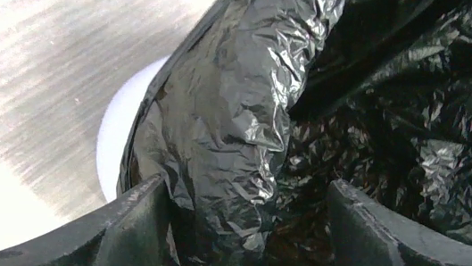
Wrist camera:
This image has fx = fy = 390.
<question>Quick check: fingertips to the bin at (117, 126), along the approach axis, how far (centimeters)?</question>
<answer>15.0 cm</answer>
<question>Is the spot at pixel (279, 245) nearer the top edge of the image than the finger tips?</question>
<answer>No</answer>
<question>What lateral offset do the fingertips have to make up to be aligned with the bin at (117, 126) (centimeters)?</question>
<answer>Left by 12.2 cm</answer>
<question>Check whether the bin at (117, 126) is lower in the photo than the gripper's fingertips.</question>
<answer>No</answer>
